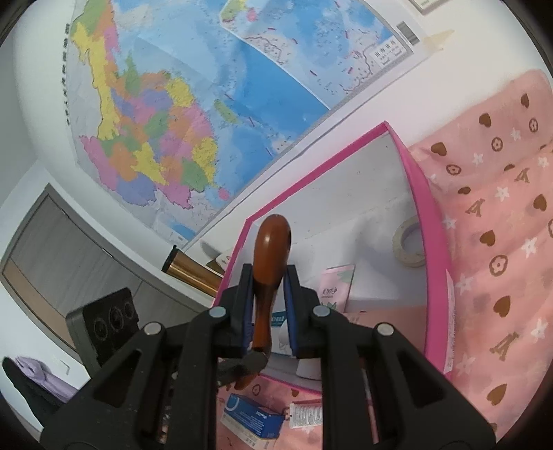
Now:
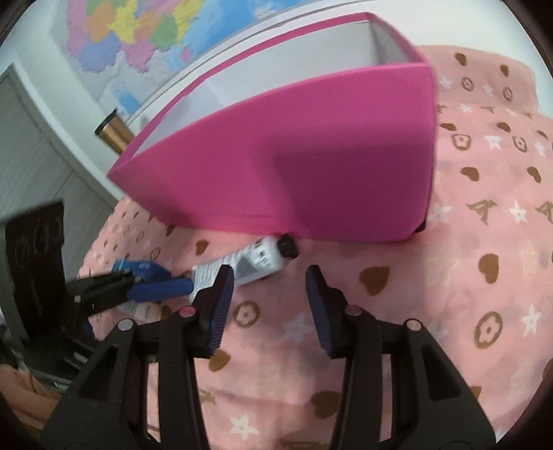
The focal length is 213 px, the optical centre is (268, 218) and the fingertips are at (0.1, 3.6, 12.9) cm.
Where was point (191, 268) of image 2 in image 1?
[289, 405]
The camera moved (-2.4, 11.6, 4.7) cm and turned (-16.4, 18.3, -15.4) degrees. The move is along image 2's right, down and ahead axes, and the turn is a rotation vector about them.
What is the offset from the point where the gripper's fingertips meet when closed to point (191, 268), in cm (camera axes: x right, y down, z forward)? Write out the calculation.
Same point in image 1: (289, 405)
Lens distortion: too large to triangulate
Depth by eye: about 17.7 cm
Right of the camera: about -6.9 cm
Down from the camera: about 4.4 cm
Offset = (right, down, depth) - fingertips = (-6.9, 4.4, 17.7) - (0.1, 3.6, 12.9) = (-7.0, 0.8, 4.8) cm
Between the fingers? no
